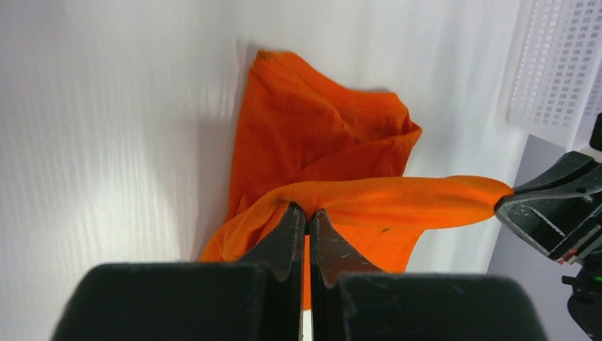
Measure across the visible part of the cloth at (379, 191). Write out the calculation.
Real span ≈ 22.3 cm
Opposite edges: (233, 153), (484, 219)
Span in pixels = √((484 - 233)² + (219 - 153)²) = 260 px
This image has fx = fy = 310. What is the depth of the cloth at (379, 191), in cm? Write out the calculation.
Distance from the camera = focal length × real span / span in pixels = 310 × 22.3 / 260 = 26.6 cm
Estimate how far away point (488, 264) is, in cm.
73.2
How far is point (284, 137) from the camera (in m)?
0.25
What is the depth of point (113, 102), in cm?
17.6
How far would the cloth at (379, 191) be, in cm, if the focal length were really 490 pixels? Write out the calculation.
Distance from the camera = focal length × real span / span in pixels = 490 × 22.3 / 260 = 42.0 cm
